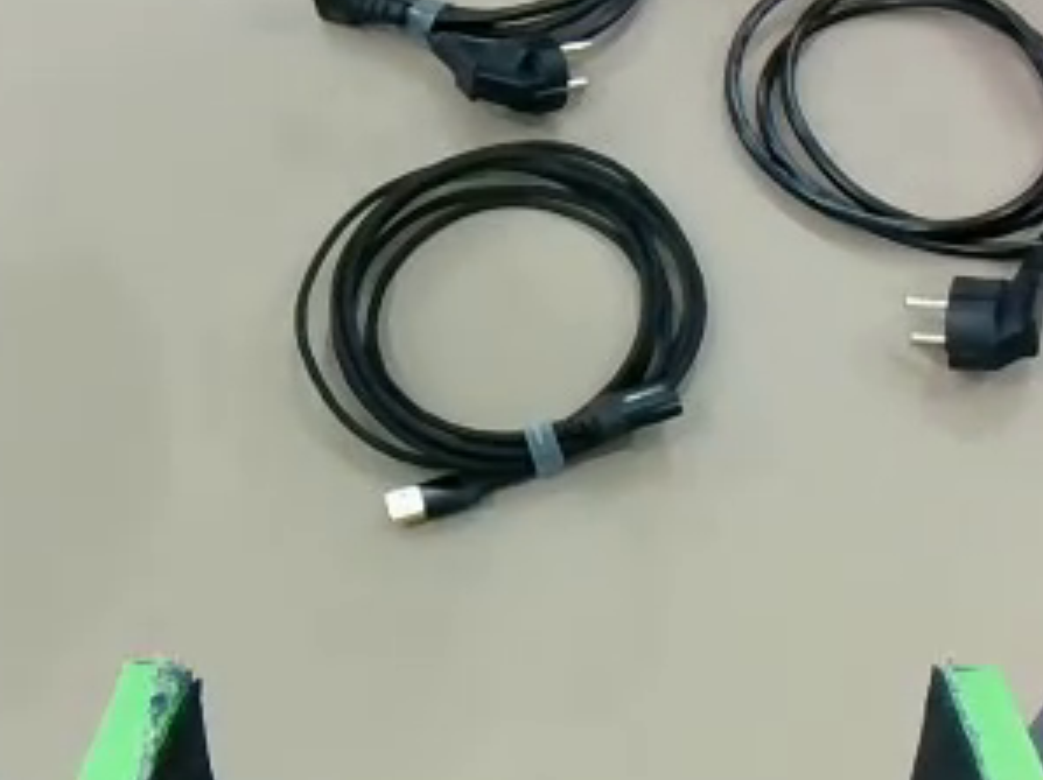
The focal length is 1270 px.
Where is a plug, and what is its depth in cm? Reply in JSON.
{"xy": [992, 316], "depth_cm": 45.6}
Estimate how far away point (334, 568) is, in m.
0.472
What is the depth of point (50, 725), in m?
0.455
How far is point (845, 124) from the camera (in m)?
0.534
